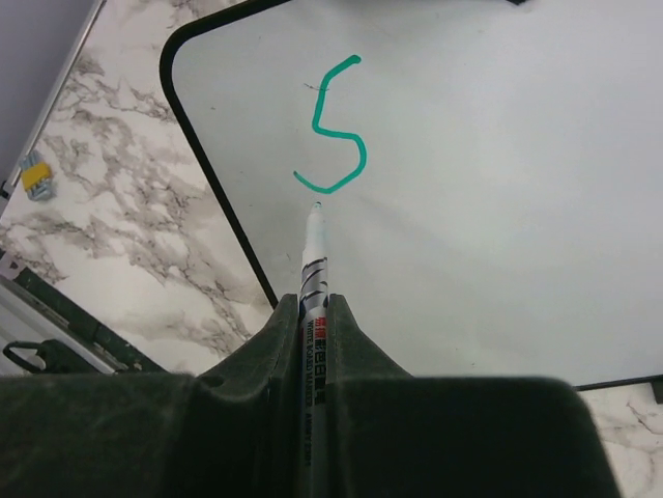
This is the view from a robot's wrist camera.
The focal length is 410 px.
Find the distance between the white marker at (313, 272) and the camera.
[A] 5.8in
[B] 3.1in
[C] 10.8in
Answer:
A
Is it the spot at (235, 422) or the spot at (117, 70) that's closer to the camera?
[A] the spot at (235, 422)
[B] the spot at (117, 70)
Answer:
A
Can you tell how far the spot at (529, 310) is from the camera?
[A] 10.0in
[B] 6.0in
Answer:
A
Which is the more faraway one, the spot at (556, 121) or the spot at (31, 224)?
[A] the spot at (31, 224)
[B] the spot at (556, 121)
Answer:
A
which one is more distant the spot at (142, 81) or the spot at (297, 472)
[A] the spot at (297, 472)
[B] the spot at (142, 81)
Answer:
B
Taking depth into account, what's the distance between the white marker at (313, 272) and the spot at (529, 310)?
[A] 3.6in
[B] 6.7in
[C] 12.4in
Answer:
B
